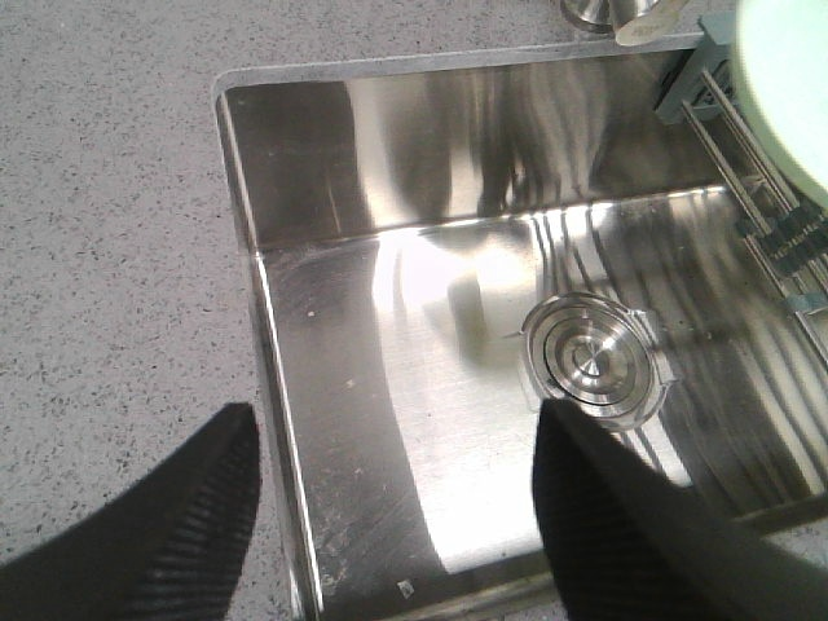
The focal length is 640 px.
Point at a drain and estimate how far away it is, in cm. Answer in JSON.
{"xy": [593, 355], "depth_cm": 58.8}
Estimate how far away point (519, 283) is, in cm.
61.3
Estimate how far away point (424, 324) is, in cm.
57.7
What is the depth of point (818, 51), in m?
0.32
